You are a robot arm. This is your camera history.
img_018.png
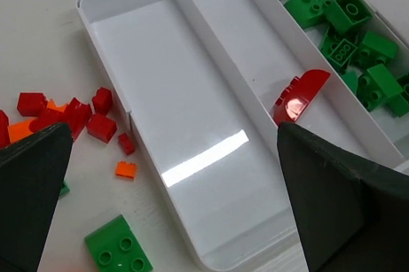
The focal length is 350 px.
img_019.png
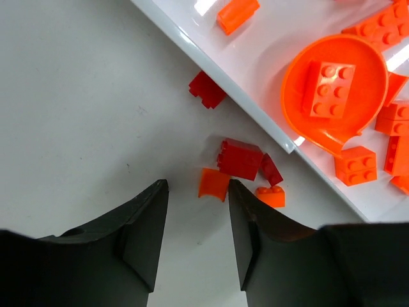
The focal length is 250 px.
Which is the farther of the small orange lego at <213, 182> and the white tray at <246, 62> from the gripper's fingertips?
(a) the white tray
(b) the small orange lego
a
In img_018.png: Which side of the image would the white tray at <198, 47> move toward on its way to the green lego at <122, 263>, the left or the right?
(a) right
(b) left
b
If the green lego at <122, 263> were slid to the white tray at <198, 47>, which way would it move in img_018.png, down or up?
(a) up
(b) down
a
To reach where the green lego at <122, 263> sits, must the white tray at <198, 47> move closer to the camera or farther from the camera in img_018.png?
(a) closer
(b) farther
a
